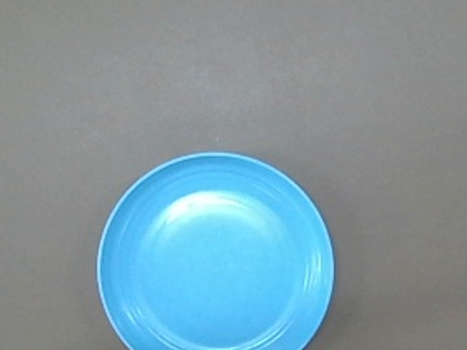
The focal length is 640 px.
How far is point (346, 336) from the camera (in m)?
0.562
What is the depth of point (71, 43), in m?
0.541
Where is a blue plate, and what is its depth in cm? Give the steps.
Location: (214, 263)
Edges: (97, 269), (332, 269)
Span in the image = 332 - 97 = 235 px
Real span ≈ 19.7 cm
Distance = focal length * real span / span in the image = 640 * 19.7 / 235 = 53.7 cm
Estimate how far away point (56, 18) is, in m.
0.539
